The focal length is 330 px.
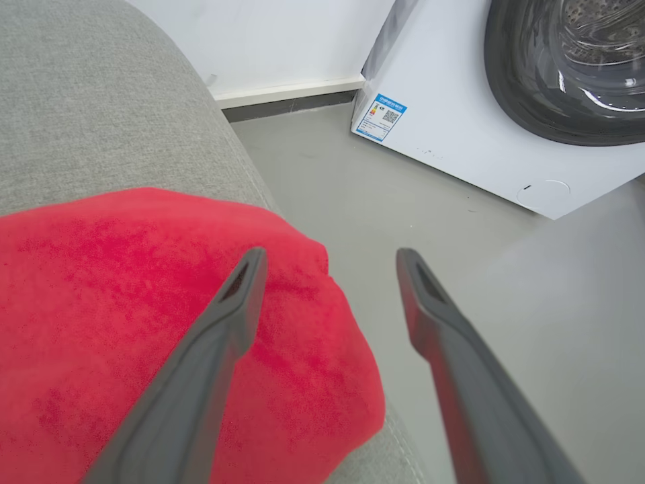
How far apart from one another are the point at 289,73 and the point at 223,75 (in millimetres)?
128

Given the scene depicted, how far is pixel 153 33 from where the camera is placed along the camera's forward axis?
0.245 meters

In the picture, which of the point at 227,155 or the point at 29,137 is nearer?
the point at 29,137

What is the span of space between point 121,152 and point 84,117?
0.094ft

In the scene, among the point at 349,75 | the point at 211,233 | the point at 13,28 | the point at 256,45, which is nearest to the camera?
the point at 211,233

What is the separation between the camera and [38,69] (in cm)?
18.1

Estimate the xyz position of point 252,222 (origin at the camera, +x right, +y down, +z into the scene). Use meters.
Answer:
(-0.032, -0.009, 0.151)

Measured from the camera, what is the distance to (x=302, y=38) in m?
0.554

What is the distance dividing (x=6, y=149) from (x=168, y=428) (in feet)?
0.568

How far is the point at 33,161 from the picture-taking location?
0.510 feet

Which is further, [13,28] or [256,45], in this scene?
[256,45]

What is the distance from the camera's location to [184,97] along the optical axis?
0.223 meters

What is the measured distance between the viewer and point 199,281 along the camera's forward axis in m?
0.135

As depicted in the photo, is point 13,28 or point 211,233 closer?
point 211,233

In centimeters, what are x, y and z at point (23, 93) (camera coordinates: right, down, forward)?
(-15.9, -7.9, 17.0)

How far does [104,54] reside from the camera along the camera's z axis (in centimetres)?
20.8

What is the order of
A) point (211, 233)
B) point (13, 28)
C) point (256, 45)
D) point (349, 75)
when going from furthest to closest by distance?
point (349, 75)
point (256, 45)
point (13, 28)
point (211, 233)

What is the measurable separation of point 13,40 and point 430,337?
27.3 cm

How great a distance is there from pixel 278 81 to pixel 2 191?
545 mm

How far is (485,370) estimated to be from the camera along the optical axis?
0.065 metres

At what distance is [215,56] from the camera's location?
50.3 centimetres

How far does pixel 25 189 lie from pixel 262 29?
18.54 inches

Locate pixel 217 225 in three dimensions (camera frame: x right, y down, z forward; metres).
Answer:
(-0.045, -0.007, 0.143)
